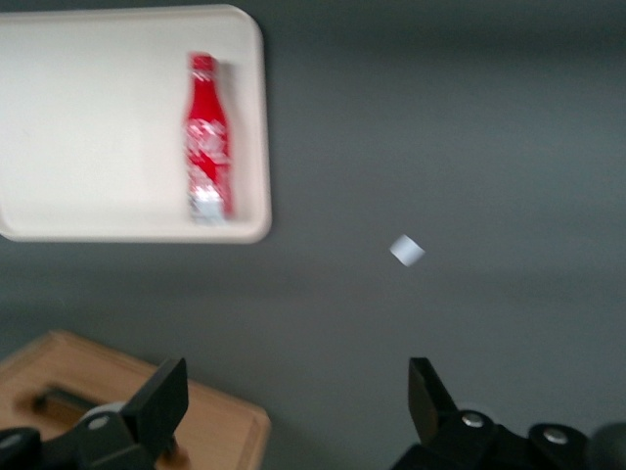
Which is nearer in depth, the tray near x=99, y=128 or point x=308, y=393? The tray near x=99, y=128
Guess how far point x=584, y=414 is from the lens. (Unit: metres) Approx. 0.528 m
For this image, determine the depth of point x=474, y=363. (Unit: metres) Approx. 0.515 m
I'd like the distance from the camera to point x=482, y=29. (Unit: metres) Approx. 0.409 m
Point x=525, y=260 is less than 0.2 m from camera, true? No
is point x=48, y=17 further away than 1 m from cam No
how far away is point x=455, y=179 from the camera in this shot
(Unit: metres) Approx. 0.452 m
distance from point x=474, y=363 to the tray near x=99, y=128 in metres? Approx. 0.576 m
